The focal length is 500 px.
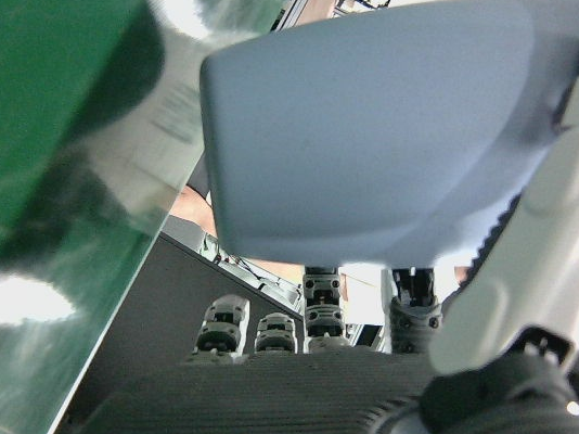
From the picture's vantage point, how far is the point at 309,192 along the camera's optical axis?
11.0cm

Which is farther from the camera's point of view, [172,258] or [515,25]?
[172,258]

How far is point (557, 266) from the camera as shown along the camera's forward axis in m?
0.07

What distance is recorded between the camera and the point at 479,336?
2.91 inches

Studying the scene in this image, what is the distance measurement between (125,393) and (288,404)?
0.03m

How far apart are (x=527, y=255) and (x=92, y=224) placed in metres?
0.11

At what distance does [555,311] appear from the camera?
0.07 m

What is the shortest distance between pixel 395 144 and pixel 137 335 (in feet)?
1.61

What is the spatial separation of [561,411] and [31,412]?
0.17 meters

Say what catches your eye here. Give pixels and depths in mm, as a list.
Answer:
- cup (375, 130): 104 mm
- belt (27, 122): 80 mm

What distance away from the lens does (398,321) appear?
150mm

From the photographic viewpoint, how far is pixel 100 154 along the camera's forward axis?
4.54 inches

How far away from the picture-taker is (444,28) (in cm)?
10.5

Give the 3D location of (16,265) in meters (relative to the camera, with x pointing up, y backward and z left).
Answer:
(-0.010, -0.103, 0.056)

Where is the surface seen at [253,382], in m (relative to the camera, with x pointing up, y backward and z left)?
(-0.030, -0.090, 0.007)

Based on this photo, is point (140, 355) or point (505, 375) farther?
point (140, 355)

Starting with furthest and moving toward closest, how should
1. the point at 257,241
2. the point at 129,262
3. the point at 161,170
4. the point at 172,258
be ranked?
the point at 172,258
the point at 129,262
the point at 161,170
the point at 257,241

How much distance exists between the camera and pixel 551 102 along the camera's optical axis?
4.02 inches
